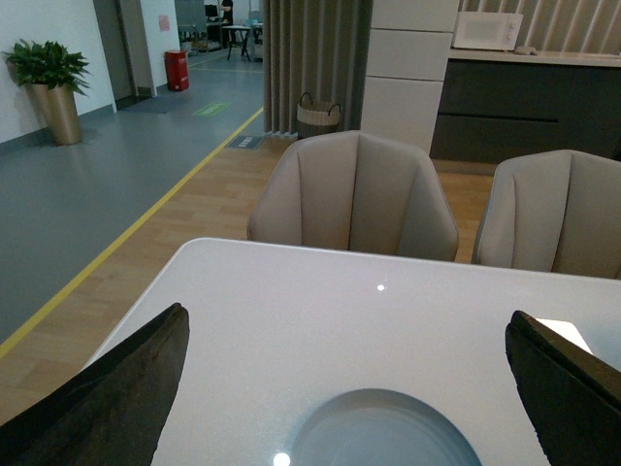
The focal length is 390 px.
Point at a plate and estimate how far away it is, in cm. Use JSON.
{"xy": [370, 426], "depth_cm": 44.9}
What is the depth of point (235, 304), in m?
0.66
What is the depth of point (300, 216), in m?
0.90
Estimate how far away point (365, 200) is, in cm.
88.9
